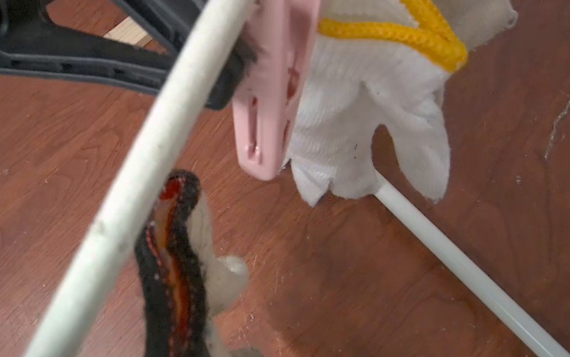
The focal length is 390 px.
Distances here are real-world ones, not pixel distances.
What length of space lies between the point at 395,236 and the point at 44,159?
30.4 cm

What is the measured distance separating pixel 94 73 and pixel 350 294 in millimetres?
258

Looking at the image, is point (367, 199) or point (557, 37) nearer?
point (367, 199)

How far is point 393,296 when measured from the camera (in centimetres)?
31.8

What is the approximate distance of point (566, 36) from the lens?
1.246 feet

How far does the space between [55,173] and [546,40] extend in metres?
0.43

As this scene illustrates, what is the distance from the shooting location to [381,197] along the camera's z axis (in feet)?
1.07

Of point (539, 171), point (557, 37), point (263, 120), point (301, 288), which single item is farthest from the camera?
point (557, 37)

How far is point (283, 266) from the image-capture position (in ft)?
1.04

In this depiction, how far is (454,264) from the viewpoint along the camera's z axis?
316 mm

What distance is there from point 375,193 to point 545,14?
20.9 centimetres

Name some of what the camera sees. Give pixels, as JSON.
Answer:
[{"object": "cream hanger", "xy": [174, 101]}, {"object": "clipped glove", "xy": [368, 101]}, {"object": "held glove", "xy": [223, 284]}, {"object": "pink clip", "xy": [278, 69]}]

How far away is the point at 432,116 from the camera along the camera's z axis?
0.18m

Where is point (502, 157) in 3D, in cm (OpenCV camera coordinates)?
(15.5, -1.7, 34.9)

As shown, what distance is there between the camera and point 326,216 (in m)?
0.33

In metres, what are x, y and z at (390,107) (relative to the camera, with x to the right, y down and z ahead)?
(0.041, -0.028, 0.180)

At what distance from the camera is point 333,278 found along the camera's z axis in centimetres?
31.8
